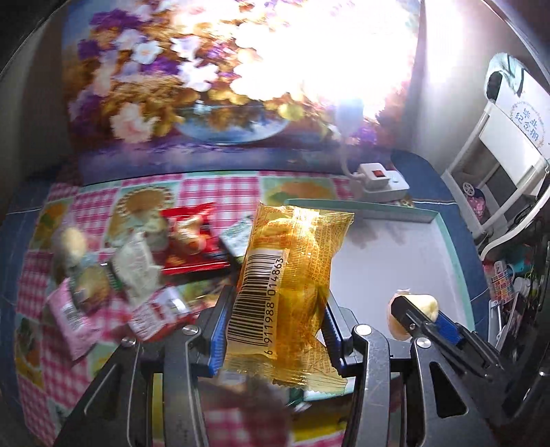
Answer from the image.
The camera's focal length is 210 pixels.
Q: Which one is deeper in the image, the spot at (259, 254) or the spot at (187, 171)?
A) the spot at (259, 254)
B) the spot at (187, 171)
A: B)
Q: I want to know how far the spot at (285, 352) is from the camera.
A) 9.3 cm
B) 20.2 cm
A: A)
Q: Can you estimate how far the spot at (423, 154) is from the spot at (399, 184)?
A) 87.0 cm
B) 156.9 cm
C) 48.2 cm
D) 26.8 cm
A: D)
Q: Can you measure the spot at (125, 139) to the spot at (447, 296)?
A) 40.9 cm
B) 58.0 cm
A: B)
